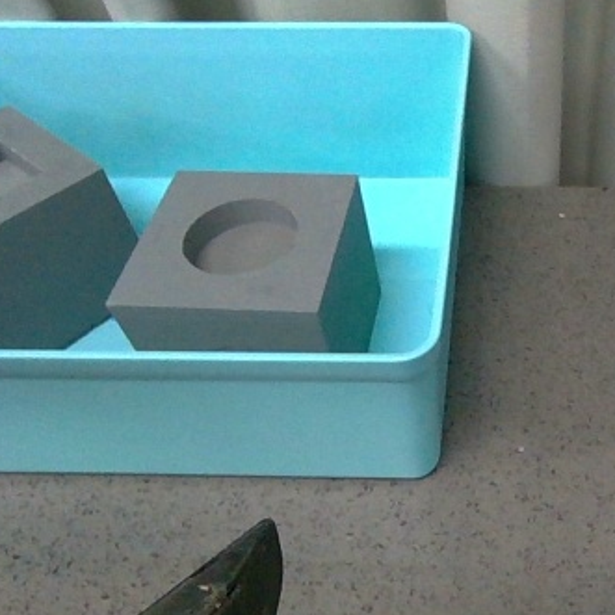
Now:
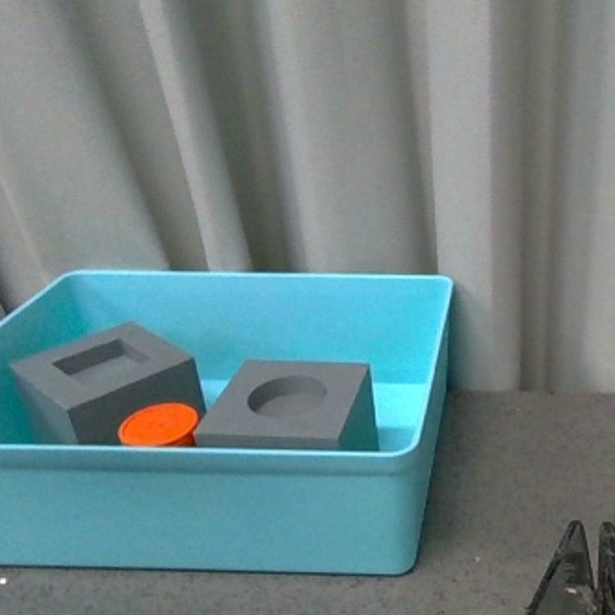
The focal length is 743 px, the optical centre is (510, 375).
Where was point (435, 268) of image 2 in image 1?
[442, 6]
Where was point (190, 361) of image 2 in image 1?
[97, 173]
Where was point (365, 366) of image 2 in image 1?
[351, 179]
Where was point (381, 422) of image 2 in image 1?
[380, 244]
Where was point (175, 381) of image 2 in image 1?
[79, 205]
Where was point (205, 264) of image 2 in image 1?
[109, 7]
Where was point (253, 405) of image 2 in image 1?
[191, 251]
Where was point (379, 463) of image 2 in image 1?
[385, 369]
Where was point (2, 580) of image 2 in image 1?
out of view
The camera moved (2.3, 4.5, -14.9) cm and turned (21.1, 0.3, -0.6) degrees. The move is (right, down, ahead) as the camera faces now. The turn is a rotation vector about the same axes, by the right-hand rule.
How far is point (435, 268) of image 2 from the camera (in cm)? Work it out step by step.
In image 1: (442, 6)
Lens distortion: small
With the camera's turn undone = (442, 6) rotated by (-21.1, -0.3, 0.6) degrees = (447, 305)
Parallax in y = 305 − 268 = 37 px
Pixels from centre = 305 − 375 = -70 px
Depth = (focal length × move down − pixels from centre × move ahead) ÷ parallax = (743 × 4.5 − (-70) × (-14.9)) ÷ 37 = (3343.5 − 1043) ÷ 37 = 2300.5 ÷ 37 = 62.2 cm
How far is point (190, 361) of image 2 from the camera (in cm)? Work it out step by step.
In image 1: (97, 173)
Lens distortion: small
With the camera's turn undone = (97, 173) rotated by (-21.1, -0.3, 0.6) degrees = (105, 447)
Parallax in y = 447 − 361 = 86 px
Pixels from centre = 447 − 375 = 72 px
Depth = (focal length × move down − pixels from centre × move ahead) ÷ parallax = (743 × 4.5 − 72 × (-14.9)) ÷ 86 = (3343.5 − (-1072.8)) ÷ 86 = 4416.3 ÷ 86 = 51.4 cm
